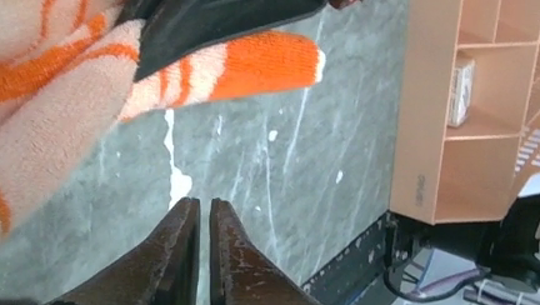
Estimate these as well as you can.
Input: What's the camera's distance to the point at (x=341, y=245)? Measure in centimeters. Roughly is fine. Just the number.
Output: 46
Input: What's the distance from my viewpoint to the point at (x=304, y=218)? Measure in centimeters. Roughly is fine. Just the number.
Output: 39
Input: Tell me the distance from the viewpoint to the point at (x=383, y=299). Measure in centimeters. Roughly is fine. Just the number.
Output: 56
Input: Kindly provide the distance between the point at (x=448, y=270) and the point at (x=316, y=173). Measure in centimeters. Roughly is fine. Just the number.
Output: 31
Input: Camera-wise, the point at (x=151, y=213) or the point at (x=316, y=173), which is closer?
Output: point at (x=151, y=213)
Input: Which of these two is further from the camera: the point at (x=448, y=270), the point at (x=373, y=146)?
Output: point at (x=448, y=270)
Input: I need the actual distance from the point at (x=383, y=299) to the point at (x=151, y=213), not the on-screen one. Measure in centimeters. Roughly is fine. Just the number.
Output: 36
